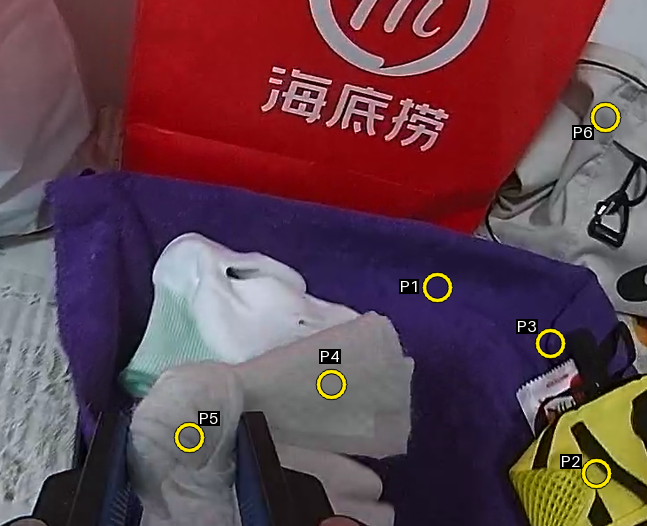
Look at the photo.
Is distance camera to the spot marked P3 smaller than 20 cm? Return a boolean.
False

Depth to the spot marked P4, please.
~13.9 cm.

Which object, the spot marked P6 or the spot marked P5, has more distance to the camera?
The spot marked P6.

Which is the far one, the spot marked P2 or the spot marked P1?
The spot marked P1.

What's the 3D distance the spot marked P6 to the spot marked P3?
~15.2 cm.

